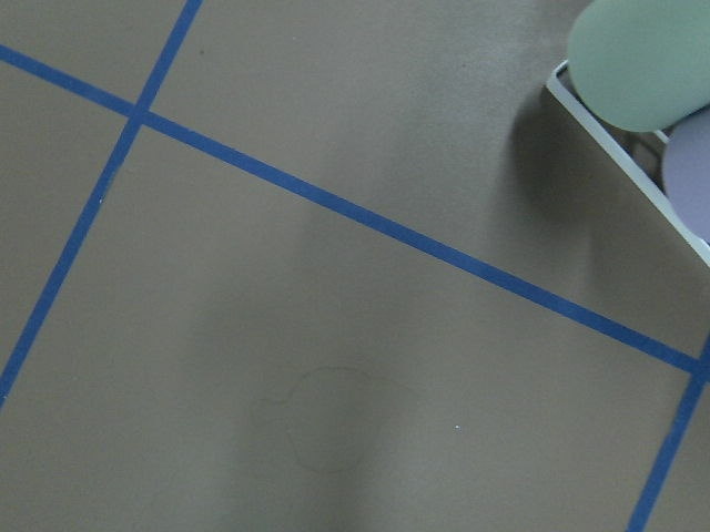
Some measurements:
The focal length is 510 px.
Pixel (x=262, y=324) is at a depth of 0.330 meters.
From the viewpoint of this photo, pixel (x=10, y=37) is 0.350 meters away.
In this photo, of pixel (x=308, y=34) and pixel (x=648, y=118), the more distant one is pixel (x=308, y=34).
The distance of pixel (x=571, y=163) from pixel (x=111, y=468) is about 0.355 meters.
Pixel (x=594, y=411) has a depth from the camera of 0.318 meters.
The depth of pixel (x=571, y=163) is 0.329 meters.
From where the picture was taken, pixel (x=111, y=468) is about 0.328 meters away.
